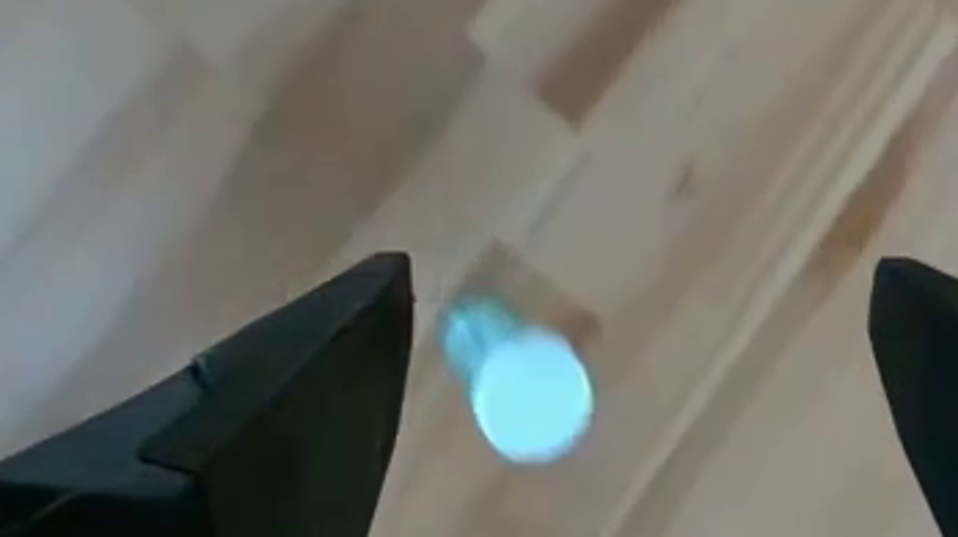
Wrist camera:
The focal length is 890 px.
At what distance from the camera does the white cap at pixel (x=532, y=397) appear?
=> Roughly 202 mm.
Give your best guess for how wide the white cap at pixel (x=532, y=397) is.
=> Roughly 27 mm.
